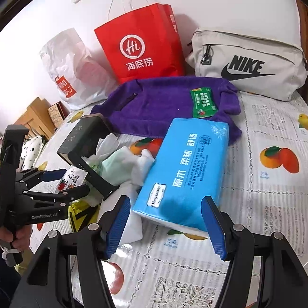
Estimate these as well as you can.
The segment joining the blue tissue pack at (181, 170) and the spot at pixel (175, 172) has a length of 7 mm.
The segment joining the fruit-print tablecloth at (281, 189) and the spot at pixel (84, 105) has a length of 641 mm.
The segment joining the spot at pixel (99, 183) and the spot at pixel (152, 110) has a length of 225 mm.
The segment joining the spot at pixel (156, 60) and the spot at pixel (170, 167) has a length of 356 mm.
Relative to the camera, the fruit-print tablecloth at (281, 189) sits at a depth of 150 mm.
